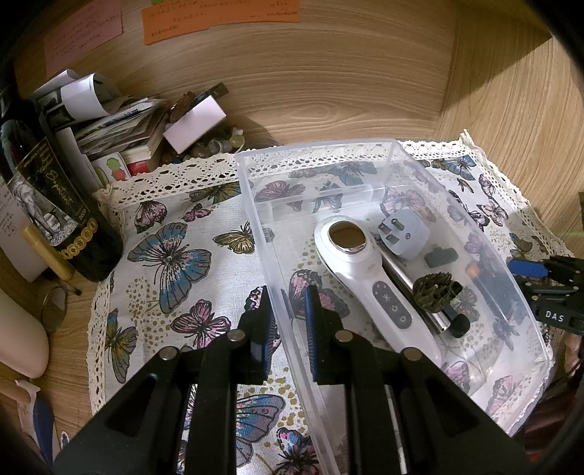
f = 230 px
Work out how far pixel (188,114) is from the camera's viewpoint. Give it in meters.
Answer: 0.204 m.
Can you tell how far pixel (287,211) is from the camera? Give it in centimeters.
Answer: 23.4 cm.
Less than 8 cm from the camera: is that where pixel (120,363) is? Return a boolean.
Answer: False
